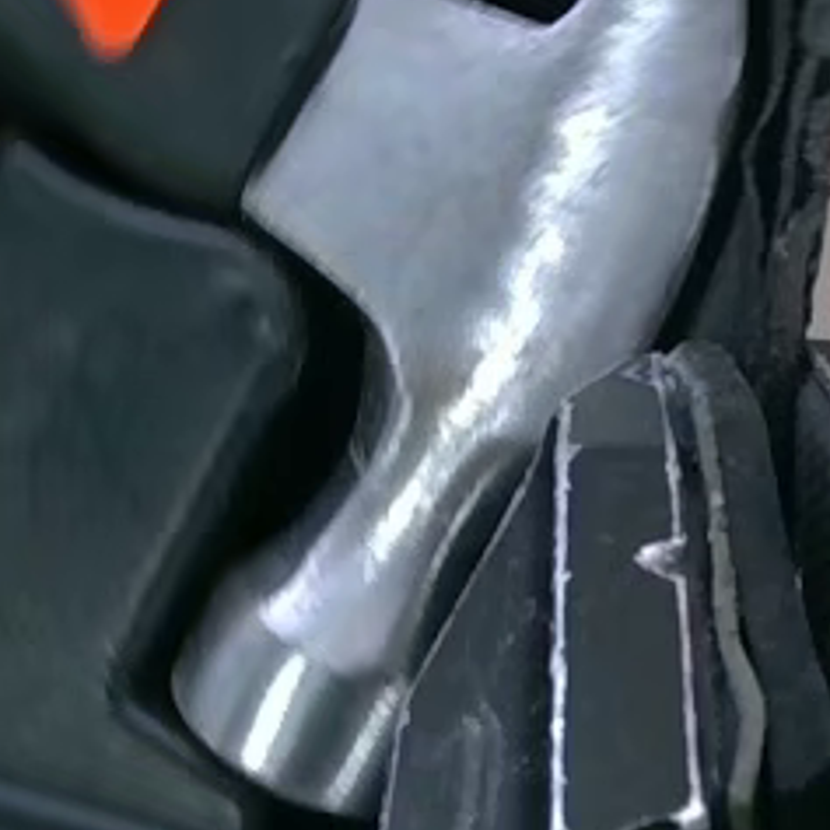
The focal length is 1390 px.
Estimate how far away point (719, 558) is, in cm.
7.0
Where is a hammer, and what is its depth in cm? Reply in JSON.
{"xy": [506, 222], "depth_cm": 10.4}
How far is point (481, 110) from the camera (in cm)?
10.6
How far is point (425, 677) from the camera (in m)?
0.065
